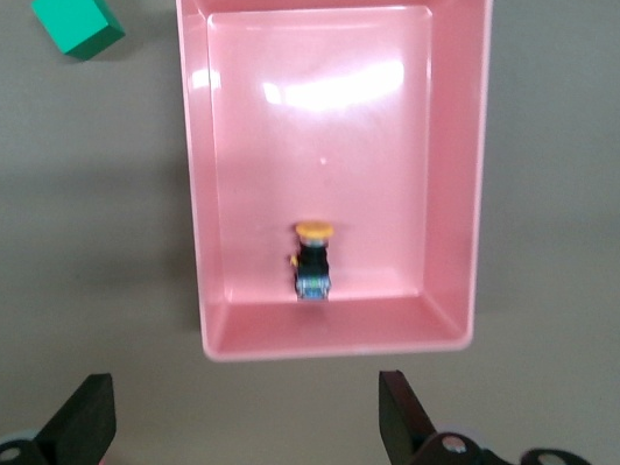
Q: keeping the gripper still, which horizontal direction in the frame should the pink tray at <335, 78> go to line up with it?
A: left
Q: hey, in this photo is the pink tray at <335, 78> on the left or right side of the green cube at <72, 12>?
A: right
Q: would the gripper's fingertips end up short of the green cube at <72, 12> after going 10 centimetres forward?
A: yes
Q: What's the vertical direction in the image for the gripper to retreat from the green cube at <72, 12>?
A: down
